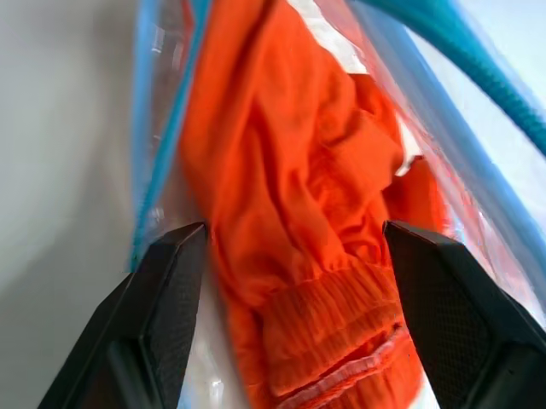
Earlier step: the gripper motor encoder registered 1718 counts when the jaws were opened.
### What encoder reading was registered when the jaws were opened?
The gripper motor encoder registered 1718 counts when the jaws were opened.

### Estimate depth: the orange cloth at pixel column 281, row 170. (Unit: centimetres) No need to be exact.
11

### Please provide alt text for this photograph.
A bright, crumpled fabric item lies in a clear plastic bag with blue edging, between two black gripper fingers.

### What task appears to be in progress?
Handling a garment in a clear bag

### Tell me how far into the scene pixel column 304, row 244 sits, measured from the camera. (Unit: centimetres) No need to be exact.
11

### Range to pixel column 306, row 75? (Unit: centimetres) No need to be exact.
13

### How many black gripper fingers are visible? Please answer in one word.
Two

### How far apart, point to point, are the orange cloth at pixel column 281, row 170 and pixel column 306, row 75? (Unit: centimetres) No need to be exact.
4

